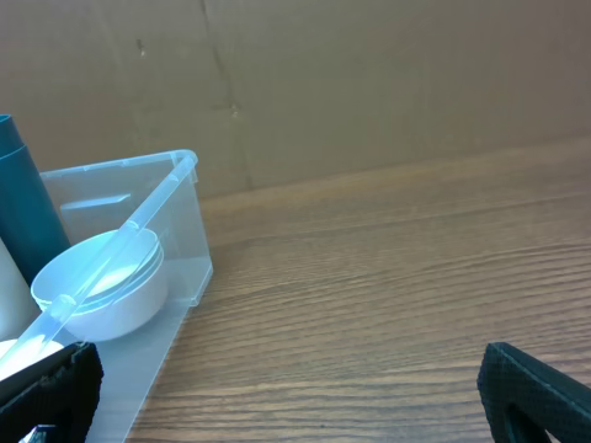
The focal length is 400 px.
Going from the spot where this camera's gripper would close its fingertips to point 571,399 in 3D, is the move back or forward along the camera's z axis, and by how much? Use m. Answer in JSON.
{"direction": "back", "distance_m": 0.027}

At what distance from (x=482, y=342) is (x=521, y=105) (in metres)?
0.402

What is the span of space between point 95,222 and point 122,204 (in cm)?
4.1

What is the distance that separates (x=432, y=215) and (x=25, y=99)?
0.593 meters

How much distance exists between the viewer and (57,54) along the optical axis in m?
0.542

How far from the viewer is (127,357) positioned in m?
0.292

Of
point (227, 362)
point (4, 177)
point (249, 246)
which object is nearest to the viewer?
point (227, 362)

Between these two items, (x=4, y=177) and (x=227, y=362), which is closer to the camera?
(x=227, y=362)

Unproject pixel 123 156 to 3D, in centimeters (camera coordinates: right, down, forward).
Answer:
(-27.0, -10.2, 61.8)

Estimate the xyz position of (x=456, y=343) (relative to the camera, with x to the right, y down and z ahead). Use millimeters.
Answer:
(121, 92, 303)

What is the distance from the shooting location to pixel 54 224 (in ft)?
1.423

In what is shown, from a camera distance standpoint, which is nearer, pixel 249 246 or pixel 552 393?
pixel 552 393

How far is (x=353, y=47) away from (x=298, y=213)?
233 mm

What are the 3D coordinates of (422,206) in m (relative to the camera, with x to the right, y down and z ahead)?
(0.154, -0.019, 0.488)

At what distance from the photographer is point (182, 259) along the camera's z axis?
37.0 centimetres

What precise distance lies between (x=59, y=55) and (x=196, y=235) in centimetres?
36.7

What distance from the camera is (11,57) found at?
1.780 ft

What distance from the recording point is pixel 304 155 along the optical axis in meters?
0.609

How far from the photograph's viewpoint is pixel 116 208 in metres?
0.441

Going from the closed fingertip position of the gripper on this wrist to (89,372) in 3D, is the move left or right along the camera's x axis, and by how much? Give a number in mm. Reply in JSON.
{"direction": "left", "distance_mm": 45}

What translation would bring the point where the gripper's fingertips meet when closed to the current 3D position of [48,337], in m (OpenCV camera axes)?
(-0.118, 0.022, 0.096)

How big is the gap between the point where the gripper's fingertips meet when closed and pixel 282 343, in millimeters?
251

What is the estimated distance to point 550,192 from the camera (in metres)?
0.461

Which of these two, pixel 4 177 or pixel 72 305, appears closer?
pixel 72 305

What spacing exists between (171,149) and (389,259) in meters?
0.381

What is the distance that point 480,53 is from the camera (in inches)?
20.83

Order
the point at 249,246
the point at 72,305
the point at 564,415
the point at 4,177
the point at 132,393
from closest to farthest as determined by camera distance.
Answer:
the point at 564,415 → the point at 72,305 → the point at 132,393 → the point at 4,177 → the point at 249,246
